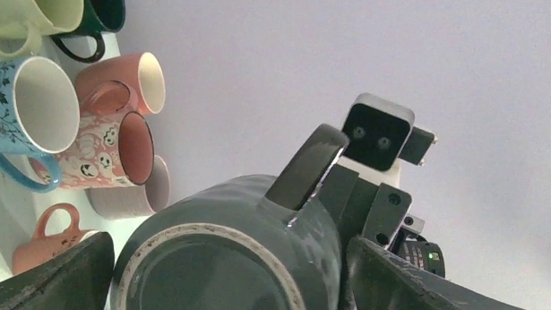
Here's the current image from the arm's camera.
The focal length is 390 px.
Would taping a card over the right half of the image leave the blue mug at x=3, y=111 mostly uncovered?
yes
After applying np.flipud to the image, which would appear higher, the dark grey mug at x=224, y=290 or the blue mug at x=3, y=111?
the dark grey mug
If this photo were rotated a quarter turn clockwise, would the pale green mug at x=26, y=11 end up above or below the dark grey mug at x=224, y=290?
above
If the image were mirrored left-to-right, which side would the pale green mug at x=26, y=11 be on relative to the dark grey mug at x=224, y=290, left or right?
right
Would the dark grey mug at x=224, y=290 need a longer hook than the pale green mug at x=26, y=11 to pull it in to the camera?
no
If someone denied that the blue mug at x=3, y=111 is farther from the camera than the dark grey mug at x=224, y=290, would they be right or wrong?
wrong
